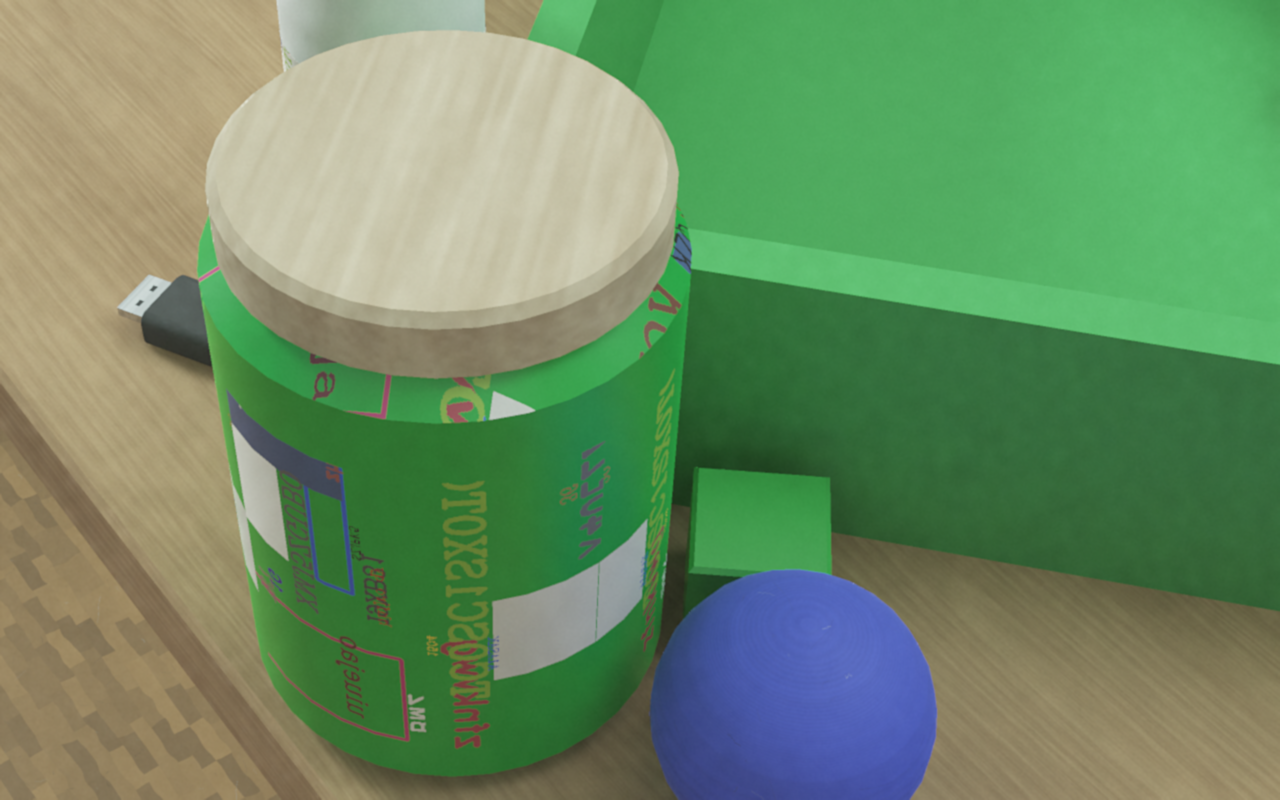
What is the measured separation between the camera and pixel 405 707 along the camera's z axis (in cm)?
36.9

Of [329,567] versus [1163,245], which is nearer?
[329,567]

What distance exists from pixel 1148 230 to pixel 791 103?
0.111 meters

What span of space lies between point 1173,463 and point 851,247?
132mm

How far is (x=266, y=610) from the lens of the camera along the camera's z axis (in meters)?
0.377

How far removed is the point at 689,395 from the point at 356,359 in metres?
0.128

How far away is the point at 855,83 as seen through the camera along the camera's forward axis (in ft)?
1.857

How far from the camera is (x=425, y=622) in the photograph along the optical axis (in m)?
0.349

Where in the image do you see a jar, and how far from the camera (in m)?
(449, 390), 0.311 m

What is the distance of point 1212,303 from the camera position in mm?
503

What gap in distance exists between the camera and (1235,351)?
0.384 meters

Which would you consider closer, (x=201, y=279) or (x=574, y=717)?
(x=201, y=279)

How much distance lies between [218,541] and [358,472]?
0.124 meters

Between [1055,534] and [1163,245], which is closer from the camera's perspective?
[1055,534]

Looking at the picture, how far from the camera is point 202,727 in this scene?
3.832 feet

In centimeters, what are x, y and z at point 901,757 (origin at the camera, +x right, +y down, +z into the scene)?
(4.9, 6.7, 35.2)

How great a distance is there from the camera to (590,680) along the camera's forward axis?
379 millimetres

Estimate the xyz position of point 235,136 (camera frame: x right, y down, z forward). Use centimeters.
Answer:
(-7.1, -4.6, 32.9)
